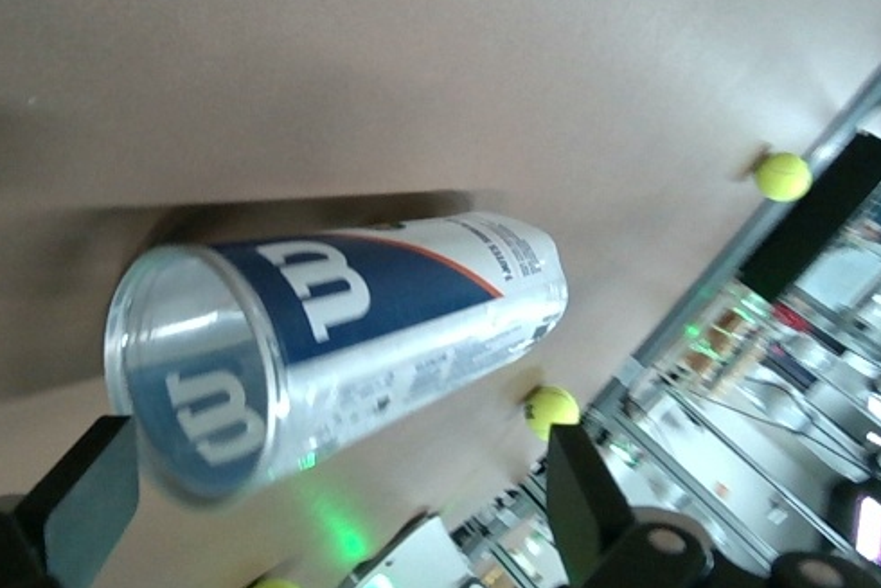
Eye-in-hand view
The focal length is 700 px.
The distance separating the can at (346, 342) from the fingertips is 37 millimetres.
